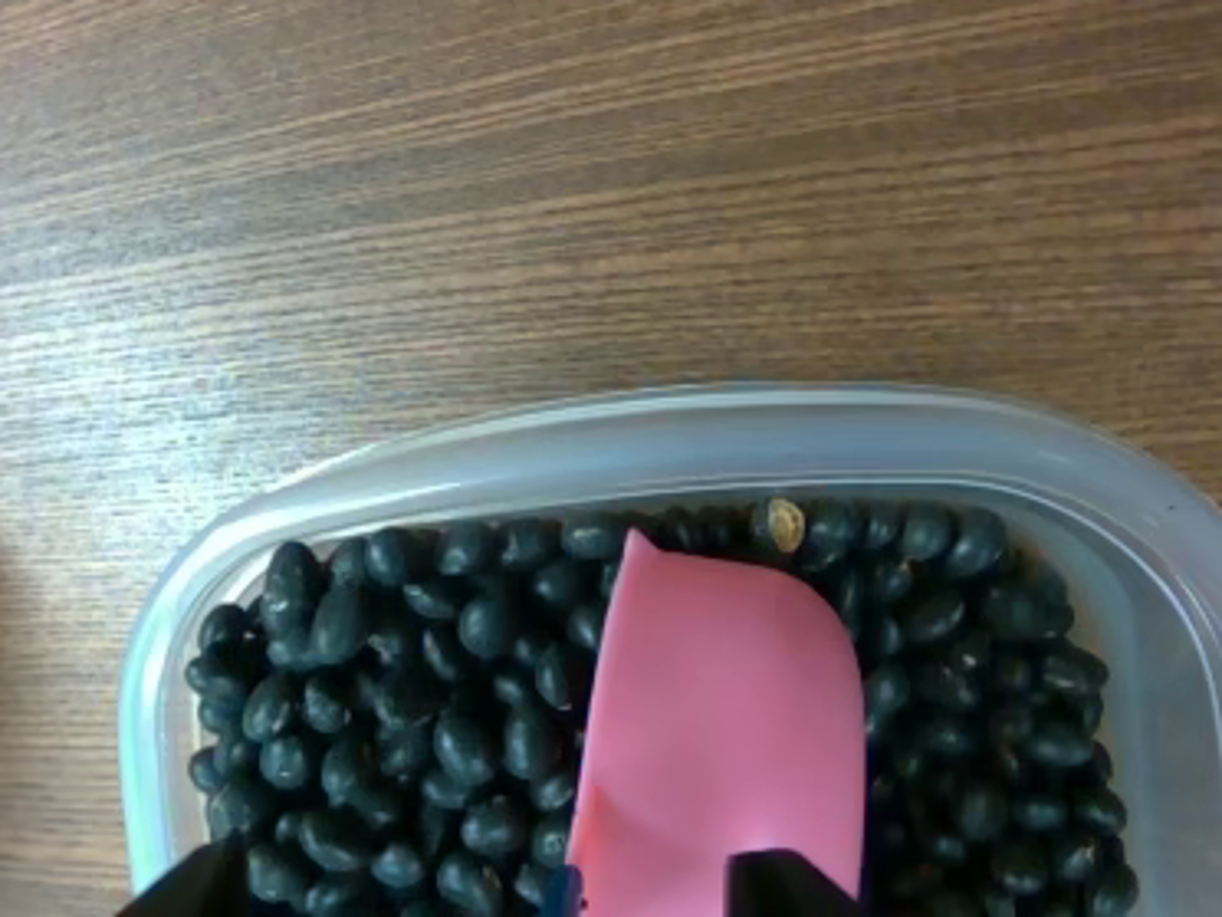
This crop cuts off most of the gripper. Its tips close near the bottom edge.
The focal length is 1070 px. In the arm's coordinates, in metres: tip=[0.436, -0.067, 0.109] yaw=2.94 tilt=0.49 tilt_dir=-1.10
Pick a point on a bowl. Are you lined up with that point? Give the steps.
Bowl: pixel (602, 448)
Where the gripper would land: (604, 772)
Offset right in the picture ≈ -0.003 m
Offset up in the picture ≈ 0.040 m
Picture right, in the arm's axes = (cos(yaw), sin(yaw)) = (cos(2.94), sin(2.94)) = (-0.980, 0.200)
Picture up, in the arm's axes = (-sin(yaw), cos(yaw)) = (-0.200, -0.980)
Move = offset right * picture right + offset up * picture up = -0.003 * (-0.980, 0.200) + 0.040 * (-0.200, -0.980) = (-0.005, -0.040) m
New position = tip + move = (0.436, -0.067) + (-0.005, -0.040) = (0.431, -0.107) m
Distance to move = sqrt((-0.005)^2 + (-0.040)^2) = 0.040 m
Lined up (within 0.02 m)? 0.040 >= 0.02, so no
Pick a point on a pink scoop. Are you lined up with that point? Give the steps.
Pink scoop: pixel (721, 774)
Where the gripper would land: (604, 772)
Offset right in the picture ≈ 0.013 m
Offset up in the picture ≈ 0.000 m
Picture right, in the arm's axes = (cos(yaw), sin(yaw)) = (cos(2.94), sin(2.94)) = (-0.980, 0.200)
Picture up, in the arm's axes = (-sin(yaw), cos(yaw)) = (-0.200, -0.980)
Move = offset right * picture right + offset up * picture up = 0.013 * (-0.980, 0.200) + 0.000 * (-0.200, -0.980) = (-0.013, 0.003) m
New position = tip + move = (0.436, -0.067) + (-0.013, 0.003) = (0.423, -0.064) m
Distance to move = sqrt((-0.013)^2 + 0.003^2) = 0.013 m
Lined up (within 0.02 m)? 0.013 < 0.02, so yes
